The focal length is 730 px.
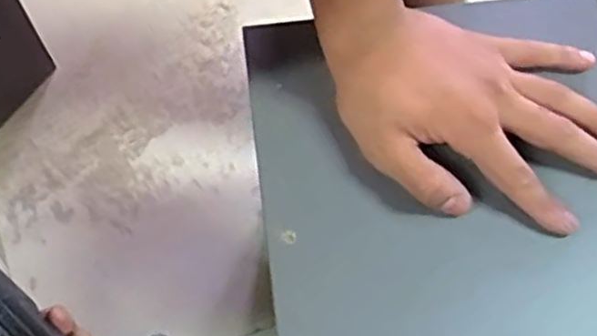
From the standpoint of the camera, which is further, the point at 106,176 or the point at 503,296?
the point at 106,176

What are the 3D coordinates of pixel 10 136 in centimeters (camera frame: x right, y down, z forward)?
(-32.1, -3.5, 79.8)

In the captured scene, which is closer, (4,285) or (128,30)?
(4,285)

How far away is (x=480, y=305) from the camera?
397mm

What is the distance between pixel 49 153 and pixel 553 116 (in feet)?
1.811

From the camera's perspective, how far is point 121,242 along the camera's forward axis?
0.740 metres

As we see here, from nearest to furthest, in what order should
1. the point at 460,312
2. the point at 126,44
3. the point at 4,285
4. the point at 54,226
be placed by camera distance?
the point at 460,312
the point at 4,285
the point at 54,226
the point at 126,44

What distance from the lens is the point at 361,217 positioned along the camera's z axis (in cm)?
41.8

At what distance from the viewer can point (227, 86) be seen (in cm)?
81.9

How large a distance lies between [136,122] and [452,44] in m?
0.459

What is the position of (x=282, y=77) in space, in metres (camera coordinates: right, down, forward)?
(-0.010, -0.056, 0.456)

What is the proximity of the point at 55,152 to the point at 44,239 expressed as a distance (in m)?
0.102

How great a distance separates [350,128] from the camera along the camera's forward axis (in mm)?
426

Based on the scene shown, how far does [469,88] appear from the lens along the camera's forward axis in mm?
404

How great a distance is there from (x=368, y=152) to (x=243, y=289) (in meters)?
0.346

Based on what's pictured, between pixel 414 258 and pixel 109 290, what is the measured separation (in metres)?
0.395

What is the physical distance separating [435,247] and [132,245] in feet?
1.360

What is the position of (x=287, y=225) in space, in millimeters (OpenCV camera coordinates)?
(-7, 33, 418)

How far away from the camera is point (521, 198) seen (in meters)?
0.408

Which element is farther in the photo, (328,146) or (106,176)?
(106,176)

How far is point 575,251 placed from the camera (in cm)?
41.5

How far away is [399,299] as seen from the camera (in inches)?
15.70

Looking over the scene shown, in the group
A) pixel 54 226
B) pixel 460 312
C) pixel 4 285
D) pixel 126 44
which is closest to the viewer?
pixel 460 312
